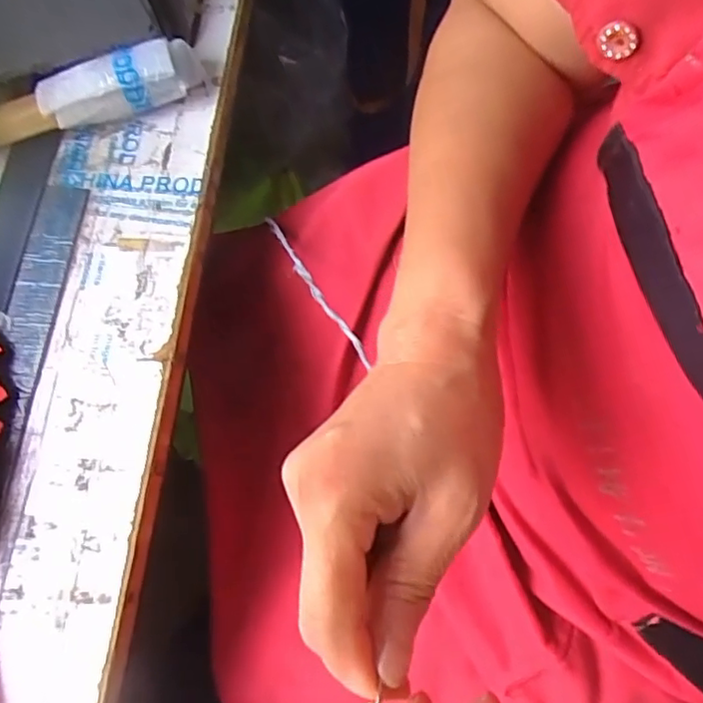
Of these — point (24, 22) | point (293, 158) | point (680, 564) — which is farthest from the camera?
point (293, 158)

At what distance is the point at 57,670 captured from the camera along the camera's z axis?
1.132ft

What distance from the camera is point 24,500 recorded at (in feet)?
1.234

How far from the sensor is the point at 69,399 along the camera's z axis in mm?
392

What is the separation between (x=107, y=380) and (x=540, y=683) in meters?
0.331

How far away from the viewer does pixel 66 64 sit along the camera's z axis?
1.443 ft

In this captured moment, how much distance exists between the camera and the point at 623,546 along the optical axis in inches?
11.13

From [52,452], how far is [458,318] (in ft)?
0.975

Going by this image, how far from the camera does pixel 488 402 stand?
20.5 centimetres

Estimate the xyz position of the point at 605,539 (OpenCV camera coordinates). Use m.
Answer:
(0.126, 0.094, 0.289)

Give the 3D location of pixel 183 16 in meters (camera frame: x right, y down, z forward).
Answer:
(-0.138, -0.275, 0.476)

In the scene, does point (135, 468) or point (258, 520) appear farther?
point (258, 520)

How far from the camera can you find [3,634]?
0.351m

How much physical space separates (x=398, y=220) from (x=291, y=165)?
21.84 inches

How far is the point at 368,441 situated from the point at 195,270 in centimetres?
27.8

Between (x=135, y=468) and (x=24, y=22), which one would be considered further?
(x=24, y=22)

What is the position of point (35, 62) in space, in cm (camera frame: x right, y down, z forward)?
(-23.6, -21.6, 43.4)

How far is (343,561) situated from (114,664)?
0.819 feet

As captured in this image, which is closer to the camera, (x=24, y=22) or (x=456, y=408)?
(x=456, y=408)

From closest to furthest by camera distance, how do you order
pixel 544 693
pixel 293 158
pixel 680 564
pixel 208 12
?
1. pixel 680 564
2. pixel 544 693
3. pixel 208 12
4. pixel 293 158

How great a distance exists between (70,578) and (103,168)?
0.295 metres

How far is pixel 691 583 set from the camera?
266mm

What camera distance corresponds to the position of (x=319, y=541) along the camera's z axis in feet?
0.595
